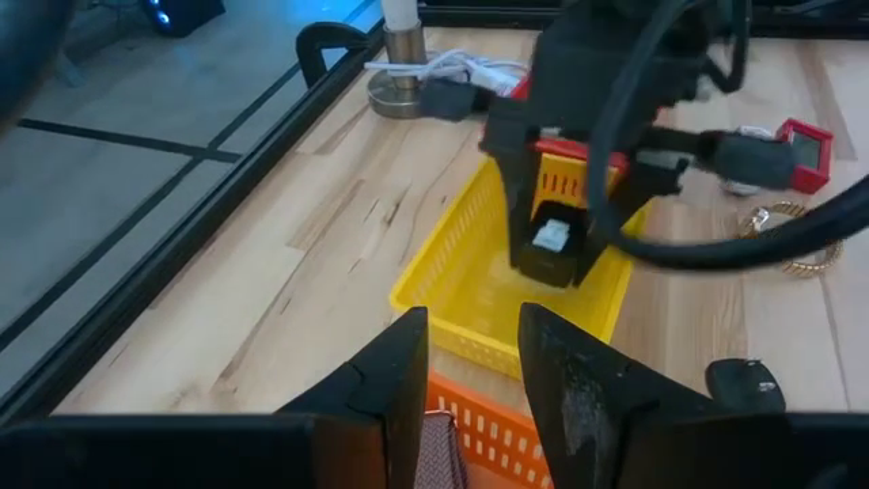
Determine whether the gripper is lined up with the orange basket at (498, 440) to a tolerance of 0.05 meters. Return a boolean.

false

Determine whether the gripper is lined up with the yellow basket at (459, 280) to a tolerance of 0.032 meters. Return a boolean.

false

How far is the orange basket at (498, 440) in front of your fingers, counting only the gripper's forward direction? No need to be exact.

0.07 meters

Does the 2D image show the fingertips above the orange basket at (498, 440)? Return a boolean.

true

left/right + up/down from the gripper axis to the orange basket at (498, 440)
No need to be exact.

right by 0.02 meters, down by 0.10 meters

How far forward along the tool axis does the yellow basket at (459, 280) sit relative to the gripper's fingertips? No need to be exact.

0.18 meters

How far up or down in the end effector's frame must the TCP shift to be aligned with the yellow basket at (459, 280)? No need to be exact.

down by 0.07 meters

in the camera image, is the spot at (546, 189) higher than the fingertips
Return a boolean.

true

